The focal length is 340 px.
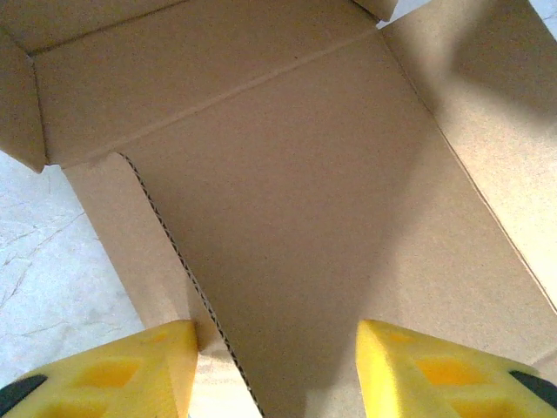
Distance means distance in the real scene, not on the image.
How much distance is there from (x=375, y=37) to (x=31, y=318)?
18.5 cm

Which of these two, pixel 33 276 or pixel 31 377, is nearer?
pixel 31 377

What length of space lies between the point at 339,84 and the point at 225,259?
8.7 centimetres

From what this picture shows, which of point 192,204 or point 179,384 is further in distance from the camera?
point 192,204

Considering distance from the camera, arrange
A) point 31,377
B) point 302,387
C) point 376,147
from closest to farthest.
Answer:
point 31,377, point 302,387, point 376,147

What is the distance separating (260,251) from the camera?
12.8cm

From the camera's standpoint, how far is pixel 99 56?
138 mm

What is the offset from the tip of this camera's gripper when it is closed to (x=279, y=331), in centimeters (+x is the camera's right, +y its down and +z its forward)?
(0.1, 0.8, 3.0)

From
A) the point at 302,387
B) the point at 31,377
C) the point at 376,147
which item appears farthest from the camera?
the point at 376,147

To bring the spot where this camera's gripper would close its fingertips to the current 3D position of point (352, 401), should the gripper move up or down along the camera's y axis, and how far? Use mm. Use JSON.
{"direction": "down", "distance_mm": 33}

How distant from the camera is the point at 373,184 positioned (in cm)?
13.7

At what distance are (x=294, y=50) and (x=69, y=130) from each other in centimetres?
9.7

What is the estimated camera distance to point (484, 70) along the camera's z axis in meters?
0.128

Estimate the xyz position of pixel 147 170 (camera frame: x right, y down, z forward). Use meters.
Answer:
(-0.048, -0.015, 0.131)

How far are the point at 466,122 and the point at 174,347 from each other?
5.44 inches

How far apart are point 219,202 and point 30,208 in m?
0.079

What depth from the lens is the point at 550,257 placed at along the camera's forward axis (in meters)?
0.135

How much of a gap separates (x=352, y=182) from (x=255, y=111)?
0.048 metres

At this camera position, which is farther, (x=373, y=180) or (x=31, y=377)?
(x=373, y=180)

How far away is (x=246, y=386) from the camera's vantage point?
0.115 metres

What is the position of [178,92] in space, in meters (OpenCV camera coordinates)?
(-0.038, -0.047, 0.138)

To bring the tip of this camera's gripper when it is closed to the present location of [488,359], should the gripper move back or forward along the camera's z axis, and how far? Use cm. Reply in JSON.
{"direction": "back", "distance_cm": 2.5}

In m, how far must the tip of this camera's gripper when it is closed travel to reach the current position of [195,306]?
0.039

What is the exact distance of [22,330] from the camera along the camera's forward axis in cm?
12.8

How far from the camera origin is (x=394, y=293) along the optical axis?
13.0 centimetres

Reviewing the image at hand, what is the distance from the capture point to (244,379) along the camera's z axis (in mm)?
114

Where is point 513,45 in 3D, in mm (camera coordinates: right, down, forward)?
(84, -57, 118)
